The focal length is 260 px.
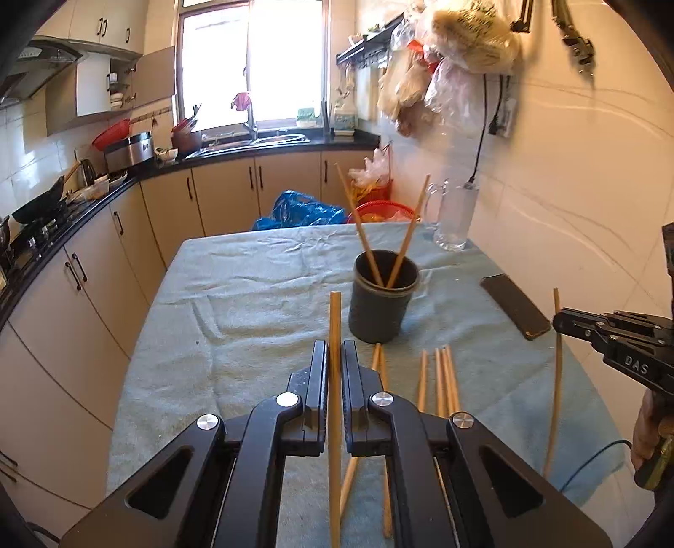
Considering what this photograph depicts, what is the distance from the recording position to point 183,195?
125.4 centimetres

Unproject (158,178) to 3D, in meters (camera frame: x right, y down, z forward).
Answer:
(-1.013, -0.586, 1.147)

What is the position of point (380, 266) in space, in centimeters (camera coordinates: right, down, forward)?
(5.9, -1.9, 33.7)

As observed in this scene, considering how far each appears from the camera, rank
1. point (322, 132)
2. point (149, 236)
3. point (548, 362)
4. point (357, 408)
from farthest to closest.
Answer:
point (322, 132)
point (149, 236)
point (548, 362)
point (357, 408)

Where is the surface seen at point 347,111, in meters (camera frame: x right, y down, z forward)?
(0.085, -1.176, 1.516)

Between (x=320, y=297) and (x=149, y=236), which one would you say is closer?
(x=320, y=297)

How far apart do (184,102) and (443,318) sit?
7.033 feet

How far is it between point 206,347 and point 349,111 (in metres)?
1.766

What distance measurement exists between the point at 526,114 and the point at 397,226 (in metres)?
0.478

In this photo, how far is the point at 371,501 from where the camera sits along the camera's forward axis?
178 mm

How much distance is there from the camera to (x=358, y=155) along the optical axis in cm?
136.2

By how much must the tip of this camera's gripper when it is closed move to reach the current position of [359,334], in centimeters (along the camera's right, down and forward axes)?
(3.4, 3.7, 21.1)

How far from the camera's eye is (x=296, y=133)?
1.634 meters

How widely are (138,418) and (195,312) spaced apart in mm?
195

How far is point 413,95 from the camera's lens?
2.460ft

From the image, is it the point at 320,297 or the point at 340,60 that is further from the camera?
the point at 340,60

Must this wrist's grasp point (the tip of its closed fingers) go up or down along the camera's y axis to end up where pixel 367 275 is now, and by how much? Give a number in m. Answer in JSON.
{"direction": "up", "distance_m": 0.042}

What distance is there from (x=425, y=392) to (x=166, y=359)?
343 mm

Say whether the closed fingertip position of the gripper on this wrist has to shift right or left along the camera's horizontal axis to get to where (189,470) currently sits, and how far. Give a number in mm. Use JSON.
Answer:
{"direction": "left", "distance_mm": 33}

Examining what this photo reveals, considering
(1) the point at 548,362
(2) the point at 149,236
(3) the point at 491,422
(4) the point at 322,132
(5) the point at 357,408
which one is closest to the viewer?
(5) the point at 357,408

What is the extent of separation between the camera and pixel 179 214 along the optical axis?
1.312 m

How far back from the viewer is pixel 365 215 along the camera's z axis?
39.94 inches

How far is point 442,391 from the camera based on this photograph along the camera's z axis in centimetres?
27.5

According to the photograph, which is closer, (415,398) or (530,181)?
(415,398)

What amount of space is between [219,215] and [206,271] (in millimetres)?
1090

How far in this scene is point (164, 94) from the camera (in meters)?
1.197

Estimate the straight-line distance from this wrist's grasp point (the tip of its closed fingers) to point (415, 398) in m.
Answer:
0.199
